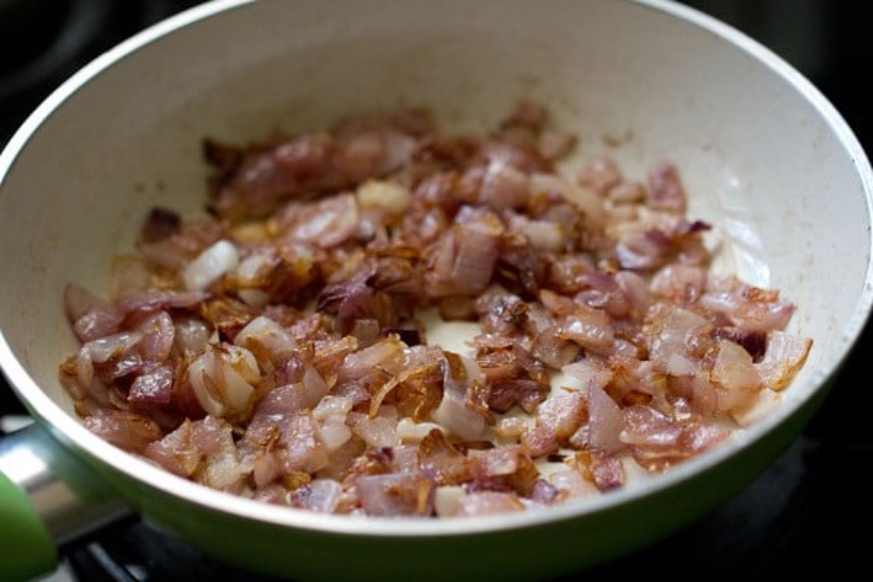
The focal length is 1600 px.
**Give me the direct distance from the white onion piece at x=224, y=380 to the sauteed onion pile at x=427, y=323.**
6.3 centimeters

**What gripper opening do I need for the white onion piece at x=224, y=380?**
1.7 centimeters

